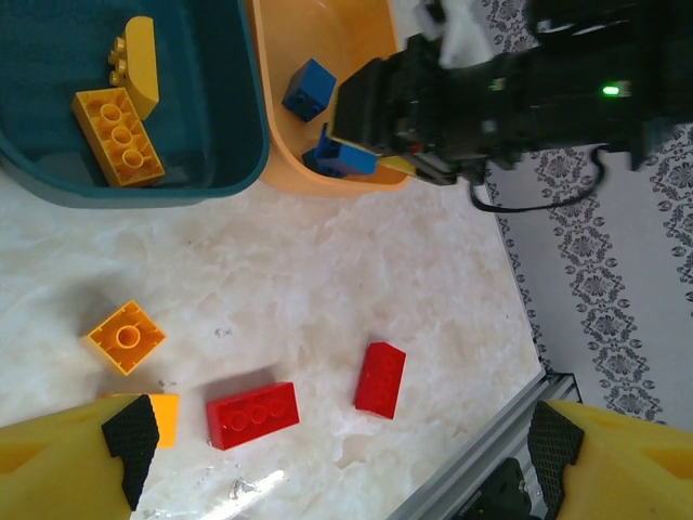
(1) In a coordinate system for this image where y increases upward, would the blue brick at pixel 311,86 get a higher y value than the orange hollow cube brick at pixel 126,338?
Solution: Yes
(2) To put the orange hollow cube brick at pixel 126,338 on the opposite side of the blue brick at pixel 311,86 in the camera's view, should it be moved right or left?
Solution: Right
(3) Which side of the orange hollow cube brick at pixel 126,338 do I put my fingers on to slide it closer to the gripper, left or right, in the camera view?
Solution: Left
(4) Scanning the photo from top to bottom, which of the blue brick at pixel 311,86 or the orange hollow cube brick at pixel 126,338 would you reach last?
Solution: The orange hollow cube brick
